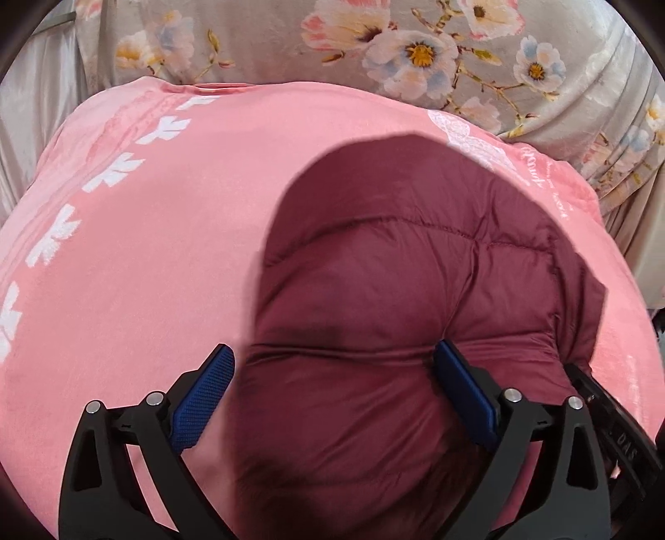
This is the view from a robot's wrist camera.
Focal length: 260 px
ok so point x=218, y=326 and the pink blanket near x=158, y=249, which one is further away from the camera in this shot The pink blanket near x=158, y=249.
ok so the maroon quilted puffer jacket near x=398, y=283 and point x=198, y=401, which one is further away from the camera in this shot The maroon quilted puffer jacket near x=398, y=283.
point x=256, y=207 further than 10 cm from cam Yes.
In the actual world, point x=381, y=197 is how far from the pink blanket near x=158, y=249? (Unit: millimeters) About 197 mm.
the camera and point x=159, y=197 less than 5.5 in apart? No.
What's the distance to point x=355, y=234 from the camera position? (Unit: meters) About 0.106 m.
